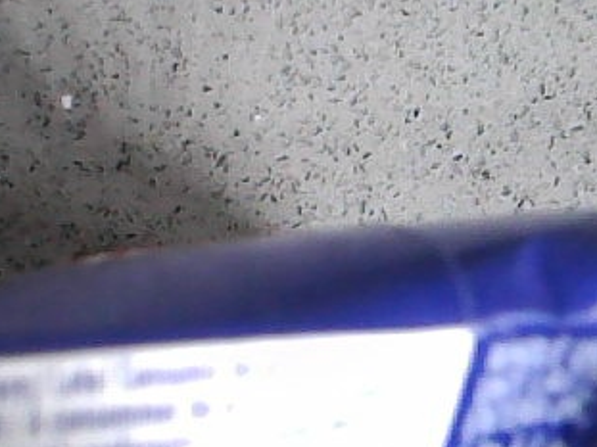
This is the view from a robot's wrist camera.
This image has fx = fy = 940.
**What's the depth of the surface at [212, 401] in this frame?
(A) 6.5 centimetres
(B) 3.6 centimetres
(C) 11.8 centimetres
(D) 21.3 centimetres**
A

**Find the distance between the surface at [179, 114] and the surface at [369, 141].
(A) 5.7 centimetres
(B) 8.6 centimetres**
A

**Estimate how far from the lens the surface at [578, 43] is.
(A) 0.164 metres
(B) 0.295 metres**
B

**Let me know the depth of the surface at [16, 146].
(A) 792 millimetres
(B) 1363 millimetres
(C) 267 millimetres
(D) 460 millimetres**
C

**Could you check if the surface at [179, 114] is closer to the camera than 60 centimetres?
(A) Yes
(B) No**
A

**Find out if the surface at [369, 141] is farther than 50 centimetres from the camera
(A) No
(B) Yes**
A

